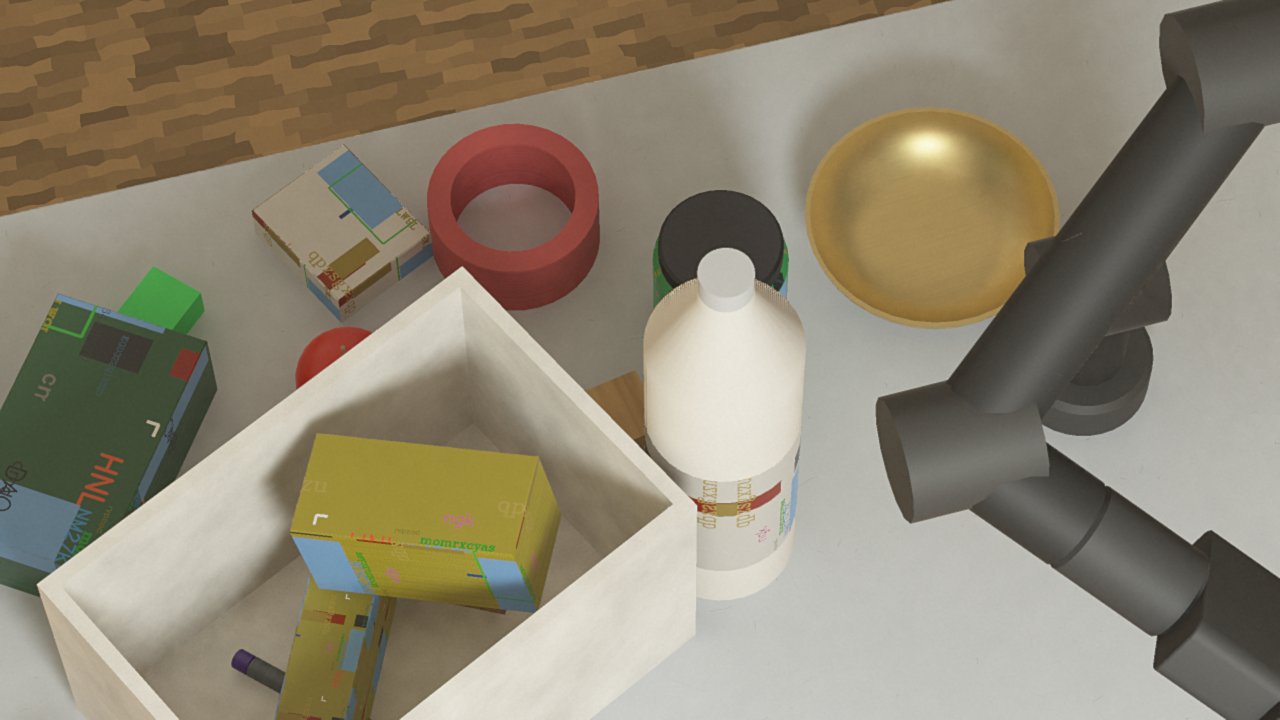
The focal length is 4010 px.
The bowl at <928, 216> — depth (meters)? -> 2.47 meters
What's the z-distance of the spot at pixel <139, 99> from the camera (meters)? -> 3.51 meters
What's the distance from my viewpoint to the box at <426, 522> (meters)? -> 2.19 meters
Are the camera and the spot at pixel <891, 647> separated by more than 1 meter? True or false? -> true
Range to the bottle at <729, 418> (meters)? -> 2.15 meters
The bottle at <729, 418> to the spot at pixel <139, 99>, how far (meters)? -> 1.47 meters
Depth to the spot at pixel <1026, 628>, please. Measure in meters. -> 2.34 meters
